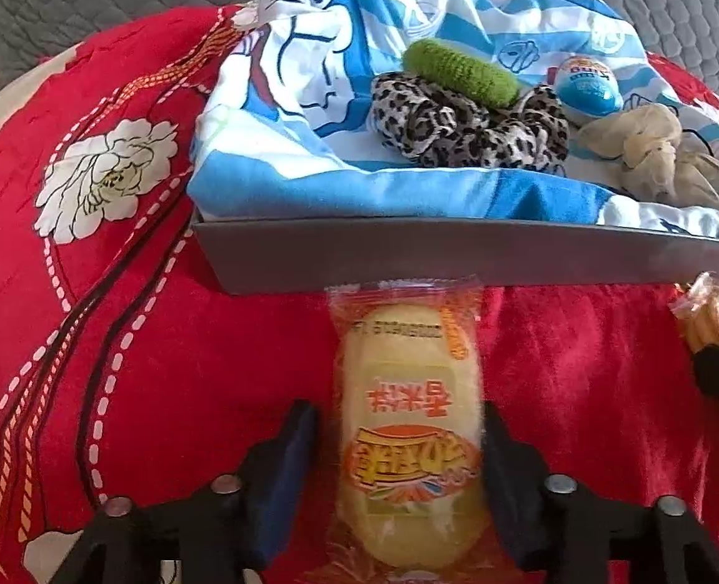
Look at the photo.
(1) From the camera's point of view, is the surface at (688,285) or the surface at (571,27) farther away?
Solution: the surface at (571,27)
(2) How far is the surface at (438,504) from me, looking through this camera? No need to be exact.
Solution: approx. 0.08 m
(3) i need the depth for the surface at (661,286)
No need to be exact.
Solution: approx. 0.14 m
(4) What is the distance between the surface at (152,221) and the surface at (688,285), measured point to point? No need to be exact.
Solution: approx. 0.26 m
